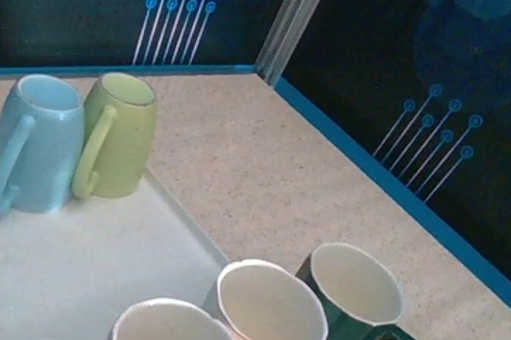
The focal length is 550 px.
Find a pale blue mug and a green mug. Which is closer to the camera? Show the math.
Pale blue mug: pixel (34, 144), depth ≈ 46.0 cm
Green mug: pixel (116, 136), depth ≈ 51.3 cm
Compare the depths: 46.0 < 51.3
Answer: pale blue mug
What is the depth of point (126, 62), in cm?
80.4
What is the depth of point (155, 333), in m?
0.348
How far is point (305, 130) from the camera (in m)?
0.837
